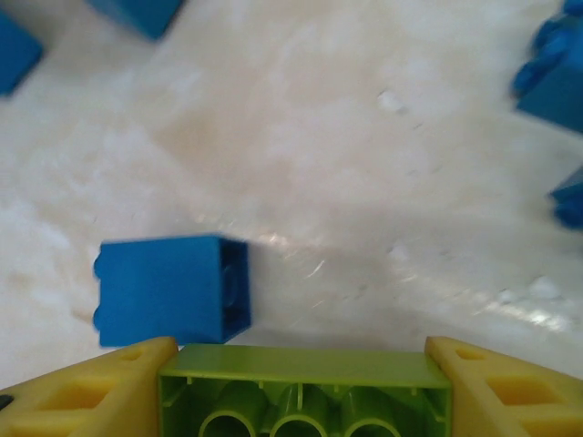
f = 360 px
I want to know how far the blue lego located at x=172, y=289 is from the camera. Tell me briefly. Write 'none' for anything that's not in the picture. -> Estimated at 10.3 cm.
Point to the long lime green lego. Write 'none' for anything that's not in the picture. -> x=305, y=391
